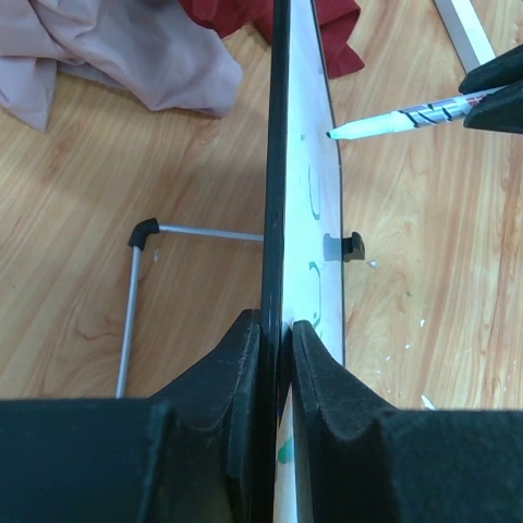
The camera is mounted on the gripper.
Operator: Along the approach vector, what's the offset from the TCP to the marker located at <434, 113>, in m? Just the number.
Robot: 0.104
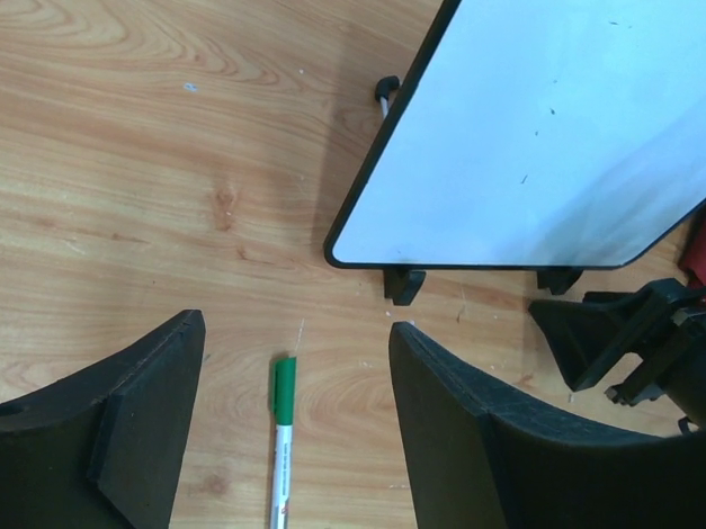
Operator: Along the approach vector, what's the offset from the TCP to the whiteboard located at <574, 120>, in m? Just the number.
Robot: 0.149
